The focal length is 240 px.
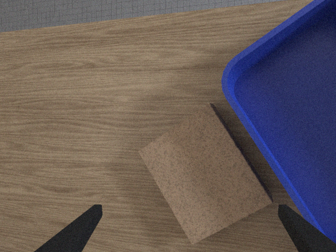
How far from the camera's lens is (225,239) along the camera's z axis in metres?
0.282

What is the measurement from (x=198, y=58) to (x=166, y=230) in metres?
0.216

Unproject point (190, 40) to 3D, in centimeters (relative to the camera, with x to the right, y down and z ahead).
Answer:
(2.8, -10.3, 29.0)

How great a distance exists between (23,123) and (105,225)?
196mm

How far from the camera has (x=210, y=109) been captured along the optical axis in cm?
25.6

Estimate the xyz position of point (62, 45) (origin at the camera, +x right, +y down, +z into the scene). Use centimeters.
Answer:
(-14.6, -11.2, 35.8)

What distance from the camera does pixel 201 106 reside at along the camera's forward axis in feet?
0.944

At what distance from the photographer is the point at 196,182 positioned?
0.869 feet

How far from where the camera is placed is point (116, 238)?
336 mm

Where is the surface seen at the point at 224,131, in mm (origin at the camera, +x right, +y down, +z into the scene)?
(60, 6, 252)

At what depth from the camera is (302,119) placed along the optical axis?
245 mm

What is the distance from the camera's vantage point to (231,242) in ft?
0.919

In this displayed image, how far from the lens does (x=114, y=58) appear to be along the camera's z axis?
12.92 inches

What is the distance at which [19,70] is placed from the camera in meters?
0.387

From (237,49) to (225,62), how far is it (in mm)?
19
